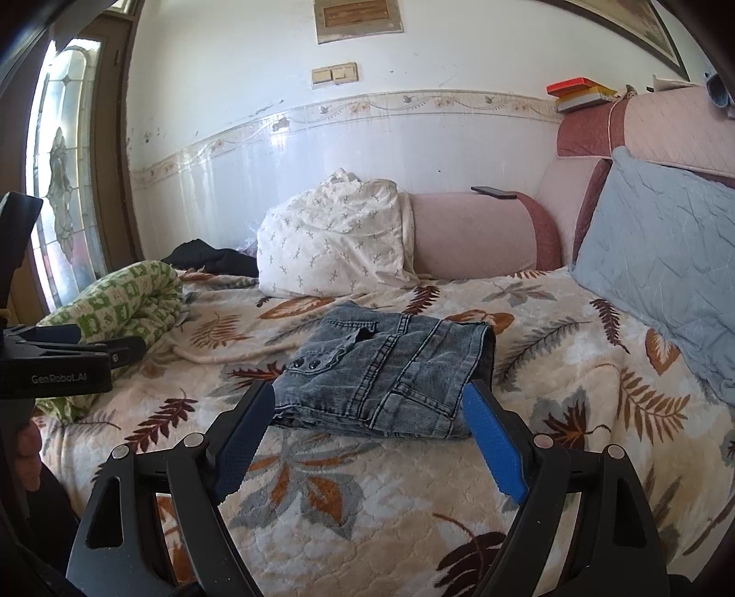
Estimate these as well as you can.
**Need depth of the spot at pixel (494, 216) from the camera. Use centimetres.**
67.5 cm, roughly.

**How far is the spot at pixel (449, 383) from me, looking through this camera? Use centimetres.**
The depth is 27.0 cm.

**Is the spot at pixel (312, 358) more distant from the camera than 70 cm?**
No

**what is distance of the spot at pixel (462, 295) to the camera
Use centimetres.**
It's about 56.8 cm away.

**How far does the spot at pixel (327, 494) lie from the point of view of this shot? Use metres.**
About 0.201 m from the camera.

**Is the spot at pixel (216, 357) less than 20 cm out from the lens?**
No

